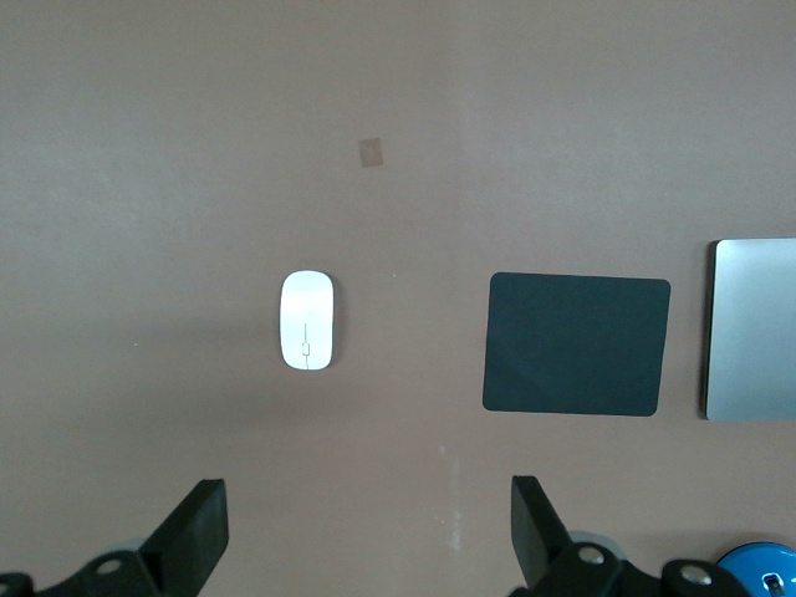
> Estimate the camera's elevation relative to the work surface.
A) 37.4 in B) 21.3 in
B)
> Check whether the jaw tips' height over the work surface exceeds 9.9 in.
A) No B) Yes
B)
